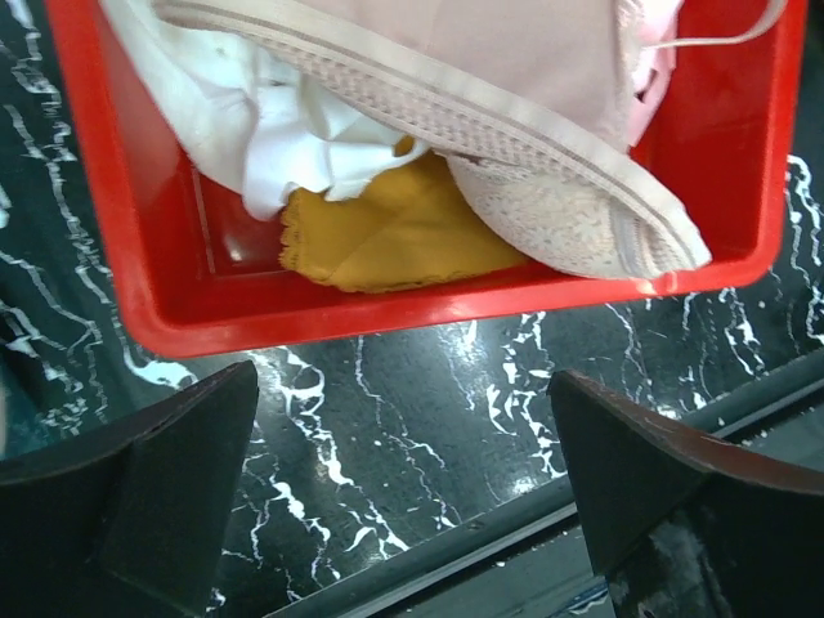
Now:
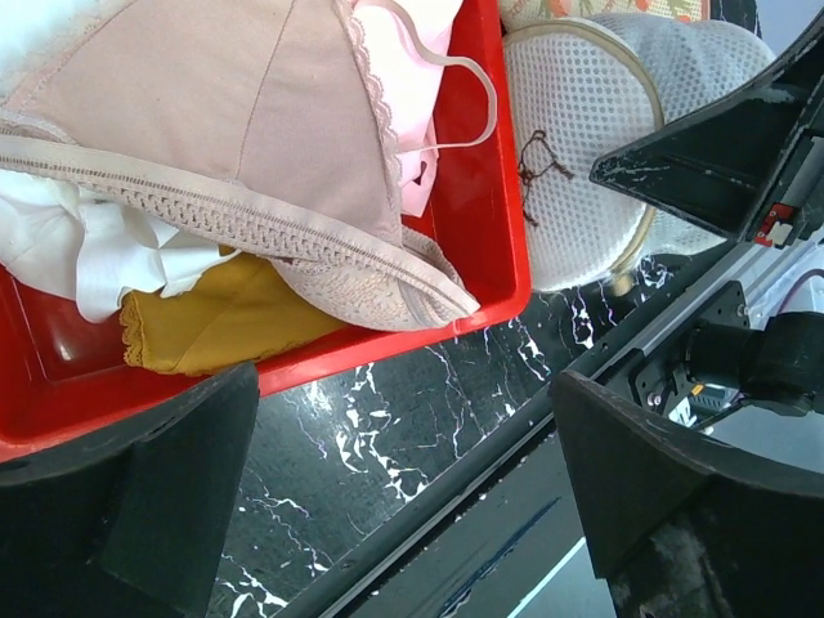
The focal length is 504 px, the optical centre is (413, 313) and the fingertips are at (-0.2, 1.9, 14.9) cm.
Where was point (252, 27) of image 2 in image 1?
out of view
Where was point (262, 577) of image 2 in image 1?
[387, 516]
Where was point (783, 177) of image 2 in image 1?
out of view
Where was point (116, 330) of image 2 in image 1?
[277, 229]
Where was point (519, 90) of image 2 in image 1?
out of view
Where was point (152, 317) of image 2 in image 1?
[314, 220]
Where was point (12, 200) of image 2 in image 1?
[199, 80]
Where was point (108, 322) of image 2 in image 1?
[271, 221]
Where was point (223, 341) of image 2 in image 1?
[383, 258]
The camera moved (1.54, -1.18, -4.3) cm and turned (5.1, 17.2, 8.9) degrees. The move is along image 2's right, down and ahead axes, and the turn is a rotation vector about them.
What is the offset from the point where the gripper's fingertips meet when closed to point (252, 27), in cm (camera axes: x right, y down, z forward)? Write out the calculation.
Same point in image 1: out of view, so can't triangulate
Depth by eye ≈ 22.0 cm
Right of the camera ≈ -7.1 cm
Down from the camera ≈ -12.7 cm
From the fingertips = (right, down, depth) − fingertips = (-7.1, -12.7, 22.0) − (-0.2, 1.9, 14.9) = (-6.9, -14.6, 7.1) cm
Between the fingers? no
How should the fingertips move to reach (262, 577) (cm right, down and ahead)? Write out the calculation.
Same point in image 1: (387, 516)
Lens distortion: small, but there's too little parallax to triangulate reliably
Depth by eye ≈ 33.7 cm
Right of the camera ≈ -10.3 cm
Down from the camera ≈ 17.9 cm
From the fingertips = (right, down, depth) − fingertips = (-10.3, 17.9, 33.7) − (-0.2, 1.9, 14.9) = (-10.1, 16.0, 18.8) cm
Between the fingers? no
